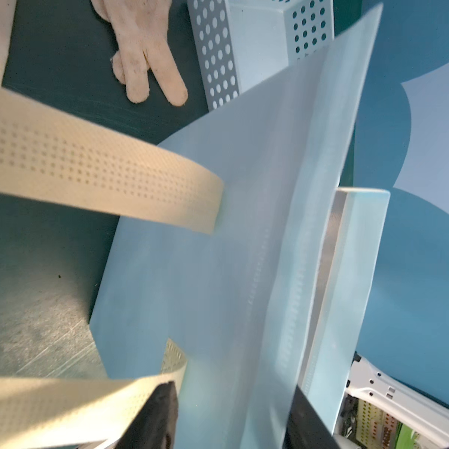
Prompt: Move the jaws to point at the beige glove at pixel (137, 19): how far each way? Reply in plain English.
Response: You point straight at the beige glove at pixel (137, 19) after moving 10.1cm to the left and 16.9cm up.

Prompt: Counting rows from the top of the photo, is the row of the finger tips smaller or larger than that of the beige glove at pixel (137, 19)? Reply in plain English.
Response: The row number is larger for the finger tips.

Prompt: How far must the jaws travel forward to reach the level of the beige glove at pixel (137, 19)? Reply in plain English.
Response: The forward offset of the beige glove at pixel (137, 19) from the gripper's fingertips along the approach axis is 29.0cm.

